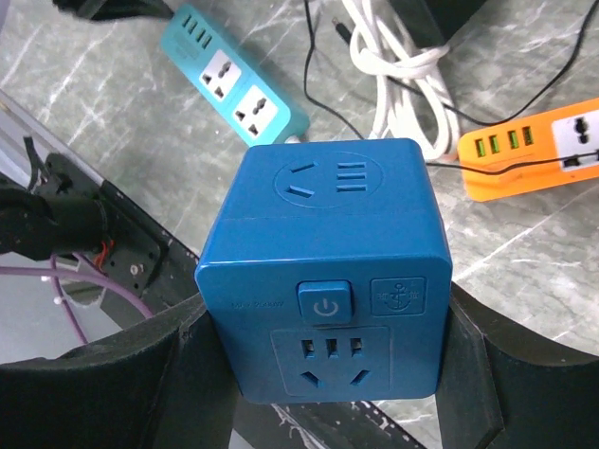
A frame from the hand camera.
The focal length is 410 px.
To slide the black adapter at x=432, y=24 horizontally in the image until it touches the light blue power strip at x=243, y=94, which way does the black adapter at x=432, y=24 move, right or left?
Left.
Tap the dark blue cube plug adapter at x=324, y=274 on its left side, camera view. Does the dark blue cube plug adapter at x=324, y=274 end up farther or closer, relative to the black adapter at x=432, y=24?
Closer.
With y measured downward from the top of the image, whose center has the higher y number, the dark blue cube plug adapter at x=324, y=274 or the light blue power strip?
The dark blue cube plug adapter.
